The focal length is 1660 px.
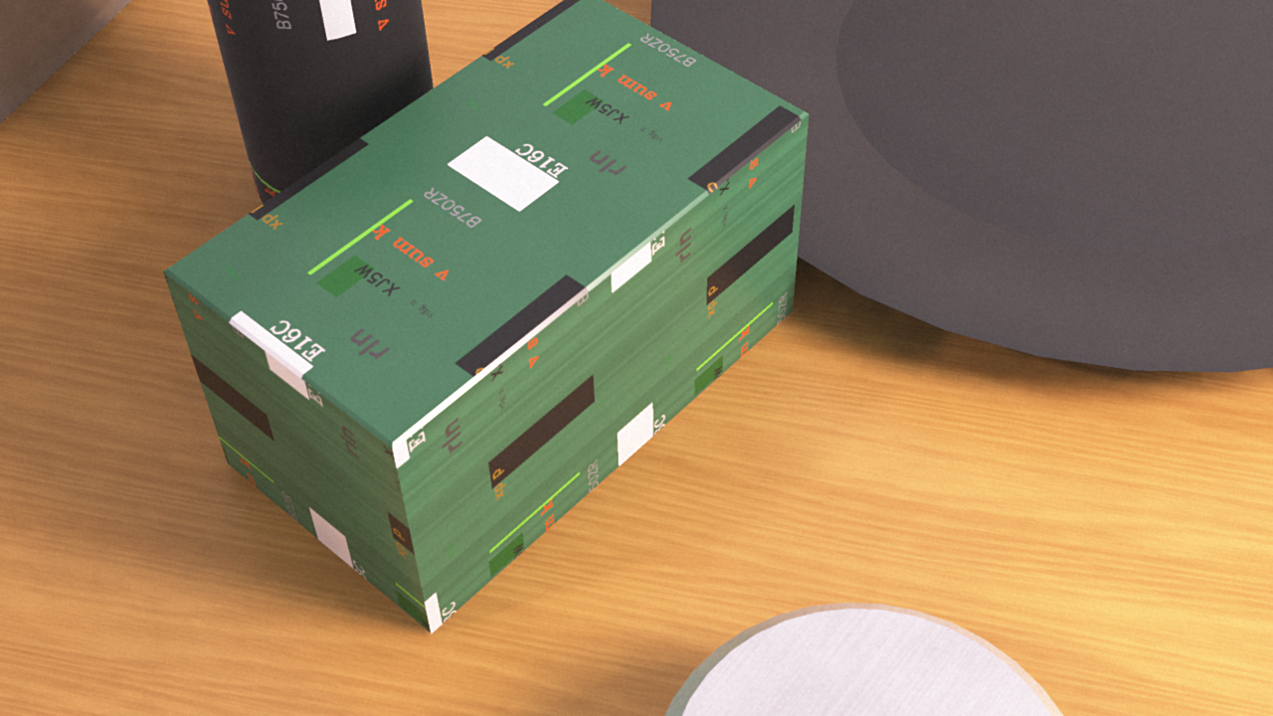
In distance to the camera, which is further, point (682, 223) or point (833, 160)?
point (833, 160)

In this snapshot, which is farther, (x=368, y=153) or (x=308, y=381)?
(x=368, y=153)

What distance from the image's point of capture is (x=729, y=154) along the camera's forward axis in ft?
1.23

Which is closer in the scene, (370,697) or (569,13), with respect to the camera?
(370,697)

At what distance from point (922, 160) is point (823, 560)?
0.14 meters

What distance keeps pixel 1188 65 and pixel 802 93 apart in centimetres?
11.7

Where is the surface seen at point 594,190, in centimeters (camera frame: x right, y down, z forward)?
(-0.9, -3.7, 36.8)

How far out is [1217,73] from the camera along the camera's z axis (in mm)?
491

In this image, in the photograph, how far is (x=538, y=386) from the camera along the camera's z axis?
0.35m

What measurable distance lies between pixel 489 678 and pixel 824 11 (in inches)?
9.65

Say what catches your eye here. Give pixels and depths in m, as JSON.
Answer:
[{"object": "box", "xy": [496, 296], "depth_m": 0.347}]

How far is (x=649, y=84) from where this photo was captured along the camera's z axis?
39.1cm

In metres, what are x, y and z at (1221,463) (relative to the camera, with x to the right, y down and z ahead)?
(0.142, 0.026, 0.403)

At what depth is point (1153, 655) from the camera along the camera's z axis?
14.50 inches

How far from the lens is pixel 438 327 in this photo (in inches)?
13.45

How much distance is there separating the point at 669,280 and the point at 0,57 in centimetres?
22.4

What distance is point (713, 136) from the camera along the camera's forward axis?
1.242 feet

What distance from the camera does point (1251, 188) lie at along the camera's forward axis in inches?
18.07
